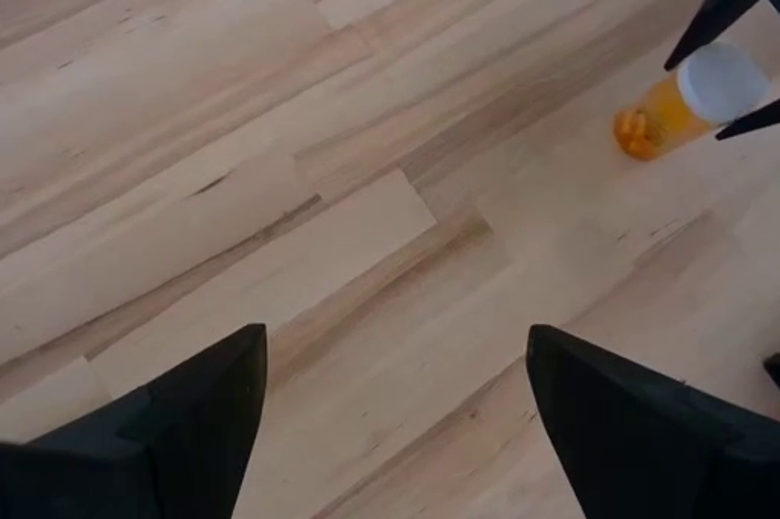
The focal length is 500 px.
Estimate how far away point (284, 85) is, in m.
0.30
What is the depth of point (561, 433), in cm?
9.2
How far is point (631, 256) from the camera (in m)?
0.31
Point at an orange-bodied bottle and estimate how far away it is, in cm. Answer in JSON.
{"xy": [713, 90], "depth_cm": 26.2}
